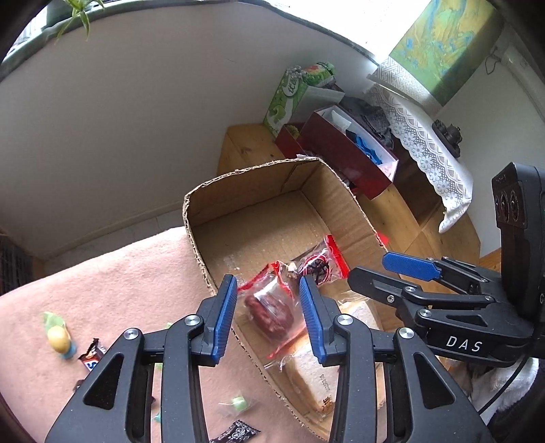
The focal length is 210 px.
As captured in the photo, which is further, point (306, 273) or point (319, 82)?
point (319, 82)

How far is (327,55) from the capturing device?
1.725 ft

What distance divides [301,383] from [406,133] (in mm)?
1023

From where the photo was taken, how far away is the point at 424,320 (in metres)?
0.07

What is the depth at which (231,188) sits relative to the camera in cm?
19.6

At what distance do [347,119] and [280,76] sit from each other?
0.903 ft

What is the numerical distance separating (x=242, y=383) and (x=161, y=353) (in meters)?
0.15

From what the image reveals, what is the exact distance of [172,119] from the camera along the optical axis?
52.0 centimetres

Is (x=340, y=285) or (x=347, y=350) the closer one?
(x=347, y=350)

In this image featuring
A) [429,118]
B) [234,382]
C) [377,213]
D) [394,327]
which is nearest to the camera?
[234,382]

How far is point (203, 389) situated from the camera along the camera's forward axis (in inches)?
5.78

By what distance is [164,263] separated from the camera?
7.43 inches

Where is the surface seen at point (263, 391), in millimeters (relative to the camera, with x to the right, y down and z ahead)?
(-5, 165, 163)

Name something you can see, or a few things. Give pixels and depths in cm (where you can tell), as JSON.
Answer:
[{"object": "red-ended clear packet", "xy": [271, 308]}, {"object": "pink blanket", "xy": [112, 283], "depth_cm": 16.0}, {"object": "black-wrapped sweet", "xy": [238, 433]}, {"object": "cardboard box", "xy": [245, 182], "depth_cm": 20.2}, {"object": "yellow-and-green candy", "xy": [59, 336]}]

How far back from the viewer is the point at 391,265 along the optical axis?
17.6 cm

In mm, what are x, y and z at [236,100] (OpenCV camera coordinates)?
(-103, -407, 584)

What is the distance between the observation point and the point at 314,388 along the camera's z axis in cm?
14.1

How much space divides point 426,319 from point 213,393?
188 mm
